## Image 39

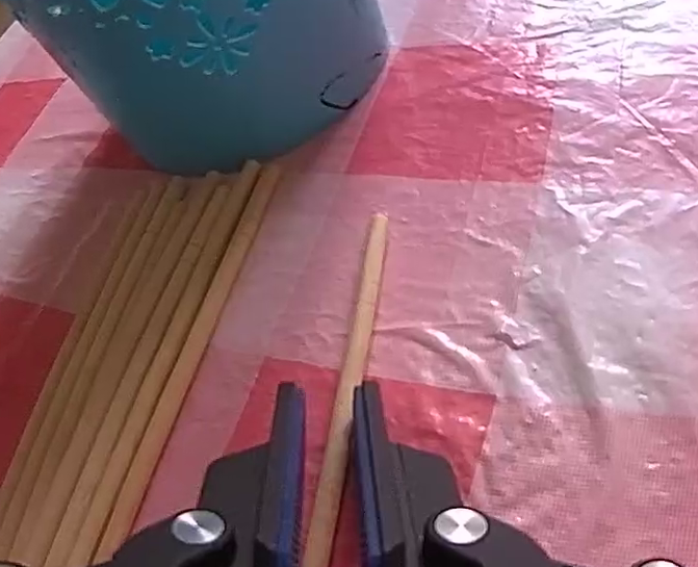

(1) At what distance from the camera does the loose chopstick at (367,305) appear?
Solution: ~150 mm.
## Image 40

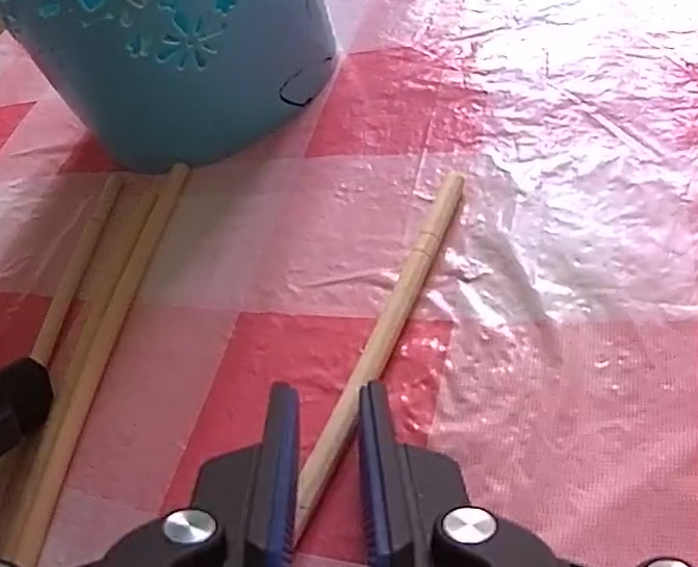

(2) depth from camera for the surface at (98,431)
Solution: ~151 mm.
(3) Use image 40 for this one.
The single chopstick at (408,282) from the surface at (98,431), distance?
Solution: ~87 mm.
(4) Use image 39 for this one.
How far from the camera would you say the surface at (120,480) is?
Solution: ~142 mm.
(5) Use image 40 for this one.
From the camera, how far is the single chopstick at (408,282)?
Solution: ~153 mm.
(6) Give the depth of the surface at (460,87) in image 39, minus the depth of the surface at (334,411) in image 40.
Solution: 45 mm.
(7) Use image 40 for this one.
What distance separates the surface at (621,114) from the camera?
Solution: ~166 mm.
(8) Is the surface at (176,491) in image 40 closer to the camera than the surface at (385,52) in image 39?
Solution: Yes.
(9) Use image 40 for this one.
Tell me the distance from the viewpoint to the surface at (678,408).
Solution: ~113 mm.
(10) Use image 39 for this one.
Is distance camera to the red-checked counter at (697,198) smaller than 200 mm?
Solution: Yes.
